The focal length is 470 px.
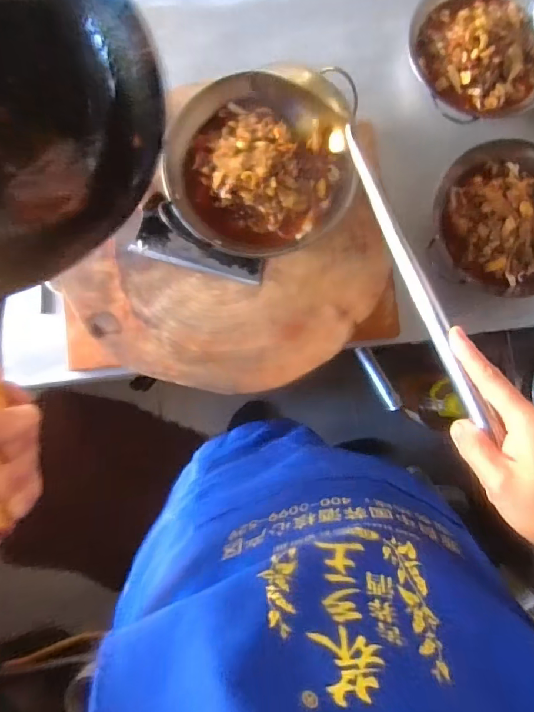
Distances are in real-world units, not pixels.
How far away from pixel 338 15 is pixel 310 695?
2.754 ft

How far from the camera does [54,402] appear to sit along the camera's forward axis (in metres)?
1.28

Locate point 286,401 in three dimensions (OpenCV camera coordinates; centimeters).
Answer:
(6.4, 13.6, 144.7)

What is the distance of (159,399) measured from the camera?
4.579 feet

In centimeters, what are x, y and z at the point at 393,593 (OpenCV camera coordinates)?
(7.9, 14.6, 29.6)

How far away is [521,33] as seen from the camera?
630mm

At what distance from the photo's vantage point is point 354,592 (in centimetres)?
28.8

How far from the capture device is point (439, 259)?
0.65 meters

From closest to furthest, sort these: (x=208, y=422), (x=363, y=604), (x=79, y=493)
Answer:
(x=363, y=604)
(x=79, y=493)
(x=208, y=422)

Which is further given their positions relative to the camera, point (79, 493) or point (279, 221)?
point (79, 493)

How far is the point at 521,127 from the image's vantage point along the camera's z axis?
704 millimetres

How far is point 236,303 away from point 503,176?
440 mm

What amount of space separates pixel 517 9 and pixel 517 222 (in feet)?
1.07

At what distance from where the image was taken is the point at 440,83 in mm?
656

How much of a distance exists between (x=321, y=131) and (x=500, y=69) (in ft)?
1.17

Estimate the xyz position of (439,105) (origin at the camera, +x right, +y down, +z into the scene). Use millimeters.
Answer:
(250, -362, 632)

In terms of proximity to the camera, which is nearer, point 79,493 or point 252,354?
point 252,354

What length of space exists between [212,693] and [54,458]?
118.5 cm

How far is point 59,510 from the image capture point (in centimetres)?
127.5

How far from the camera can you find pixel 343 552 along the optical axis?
0.31m

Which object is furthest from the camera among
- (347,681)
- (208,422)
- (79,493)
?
(208,422)

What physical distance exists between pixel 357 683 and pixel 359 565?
0.09 m

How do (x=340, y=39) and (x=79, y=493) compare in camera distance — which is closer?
(x=340, y=39)
